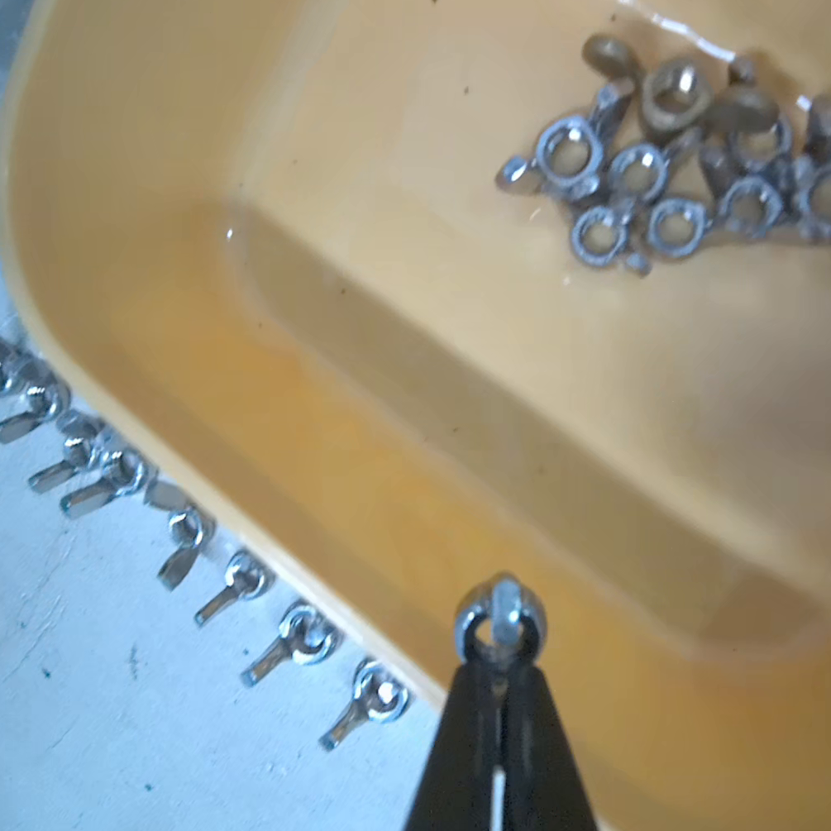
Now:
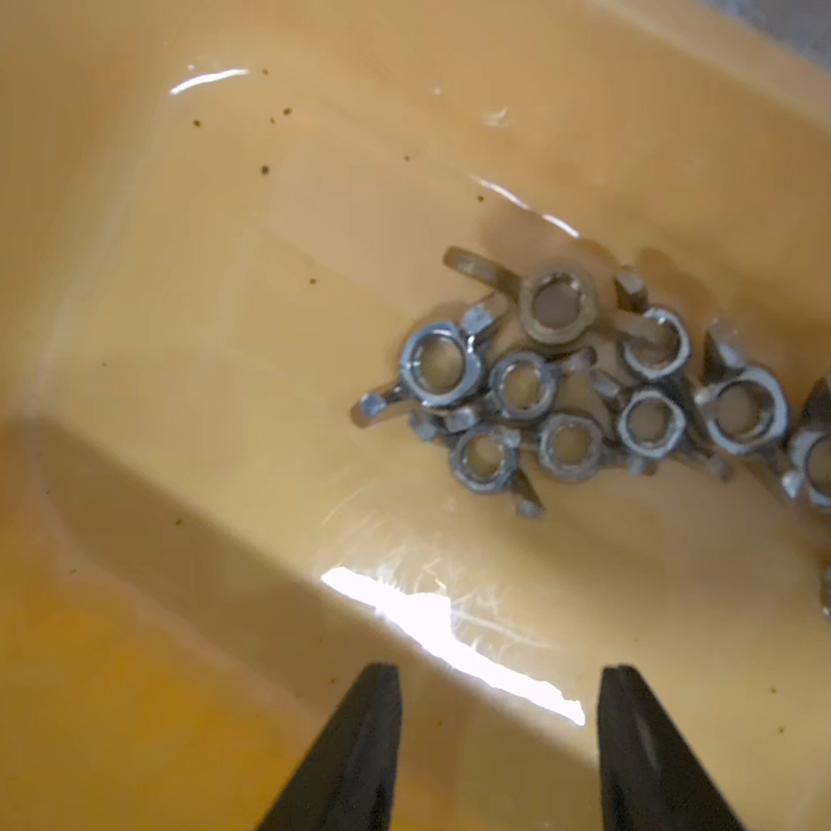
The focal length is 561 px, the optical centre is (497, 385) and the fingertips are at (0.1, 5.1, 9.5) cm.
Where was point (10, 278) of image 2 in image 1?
[239, 77]
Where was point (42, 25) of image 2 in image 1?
out of view
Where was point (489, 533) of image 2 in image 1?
[599, 305]
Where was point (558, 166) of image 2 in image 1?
out of view
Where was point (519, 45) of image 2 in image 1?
out of view
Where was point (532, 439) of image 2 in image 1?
[643, 221]
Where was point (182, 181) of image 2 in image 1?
[369, 9]
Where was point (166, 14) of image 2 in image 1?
out of view
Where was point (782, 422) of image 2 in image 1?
out of view
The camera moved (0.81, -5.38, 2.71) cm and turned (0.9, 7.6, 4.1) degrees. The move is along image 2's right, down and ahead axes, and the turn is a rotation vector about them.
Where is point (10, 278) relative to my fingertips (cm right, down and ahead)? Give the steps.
Same point in image 1: (239, 77)
Lens distortion: small, but non-square pixels can throw off triangulation
Estimated depth ≈ 13.1 cm
Right of the camera ≈ -11.4 cm
Down from the camera ≈ -2.3 cm
Offset = (right, down, depth) − fingertips = (-11.4, -2.3, 13.1) − (0.1, 5.1, 9.5) = (-11.5, -7.4, 3.6) cm
Between the fingers? no
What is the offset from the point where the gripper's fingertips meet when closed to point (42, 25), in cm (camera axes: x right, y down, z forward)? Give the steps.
Same point in image 1: out of view, so can't triangulate
Estimated depth ≈ 11.1 cm
Right of the camera ≈ -9.1 cm
Down from the camera ≈ -6.7 cm
Offset = (right, down, depth) − fingertips = (-9.1, -6.7, 11.1) − (0.1, 5.1, 9.5) = (-9.2, -11.8, 1.6) cm
Between the fingers? no
